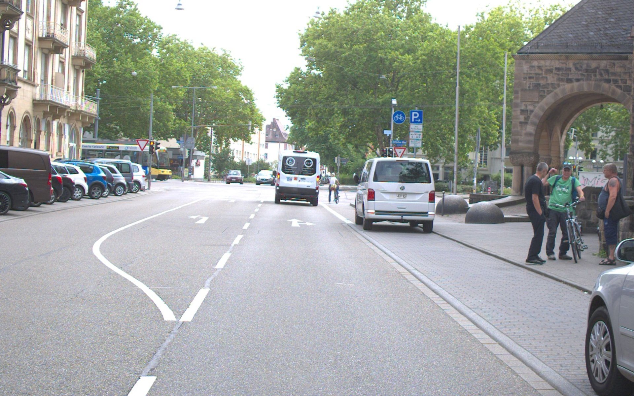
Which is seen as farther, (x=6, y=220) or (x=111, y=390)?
(x=6, y=220)

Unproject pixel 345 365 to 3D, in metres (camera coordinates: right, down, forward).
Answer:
(0.24, 1.33, 8.84)

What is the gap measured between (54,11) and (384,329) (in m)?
57.1

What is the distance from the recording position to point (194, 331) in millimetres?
10332

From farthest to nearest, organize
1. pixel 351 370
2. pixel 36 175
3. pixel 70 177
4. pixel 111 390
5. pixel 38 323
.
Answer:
pixel 70 177
pixel 36 175
pixel 38 323
pixel 351 370
pixel 111 390

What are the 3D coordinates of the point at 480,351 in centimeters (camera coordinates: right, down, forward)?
(143, 135, 976)

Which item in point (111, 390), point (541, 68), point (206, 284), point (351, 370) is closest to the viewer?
point (111, 390)

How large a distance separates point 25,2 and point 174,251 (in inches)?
1446

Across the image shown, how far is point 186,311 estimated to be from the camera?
11741 mm

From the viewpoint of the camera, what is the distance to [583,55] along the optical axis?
47734 millimetres

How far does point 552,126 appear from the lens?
50.1 m

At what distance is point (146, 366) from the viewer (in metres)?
8.55

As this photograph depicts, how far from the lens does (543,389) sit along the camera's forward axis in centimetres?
807

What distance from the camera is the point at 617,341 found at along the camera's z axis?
7437mm

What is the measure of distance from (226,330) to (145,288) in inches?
137

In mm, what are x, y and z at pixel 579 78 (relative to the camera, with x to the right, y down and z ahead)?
(11165, -4867, 47824)

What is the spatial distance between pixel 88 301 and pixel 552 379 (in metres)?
5.81

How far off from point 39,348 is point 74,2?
64282 millimetres

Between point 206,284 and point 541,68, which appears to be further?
point 541,68

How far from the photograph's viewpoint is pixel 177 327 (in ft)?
34.8

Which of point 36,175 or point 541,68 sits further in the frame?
point 541,68

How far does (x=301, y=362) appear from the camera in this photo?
8.88 meters

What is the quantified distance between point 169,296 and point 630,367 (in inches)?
275
